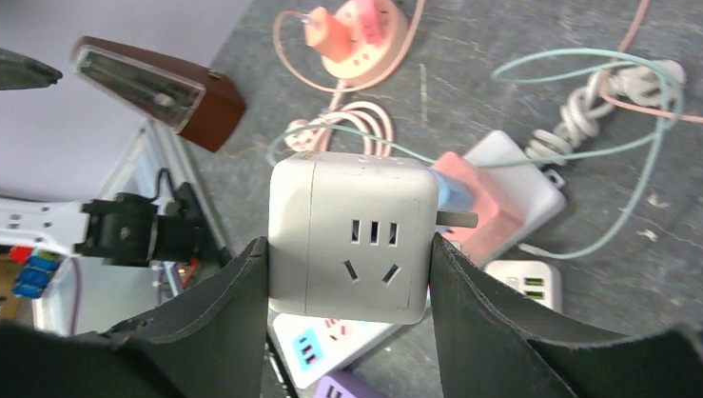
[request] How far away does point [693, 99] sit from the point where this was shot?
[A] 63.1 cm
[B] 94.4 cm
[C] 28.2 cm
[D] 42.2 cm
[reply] [C] 28.2 cm
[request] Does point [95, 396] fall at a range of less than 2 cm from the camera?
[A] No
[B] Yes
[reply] [A] No
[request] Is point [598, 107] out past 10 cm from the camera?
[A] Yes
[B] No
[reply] [A] Yes
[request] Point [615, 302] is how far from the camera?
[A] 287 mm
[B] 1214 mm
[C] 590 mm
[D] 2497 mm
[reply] [A] 287 mm
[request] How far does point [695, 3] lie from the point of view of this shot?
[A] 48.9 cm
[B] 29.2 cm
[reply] [B] 29.2 cm
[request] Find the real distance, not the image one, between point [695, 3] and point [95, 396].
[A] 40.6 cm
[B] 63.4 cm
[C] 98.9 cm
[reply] [A] 40.6 cm
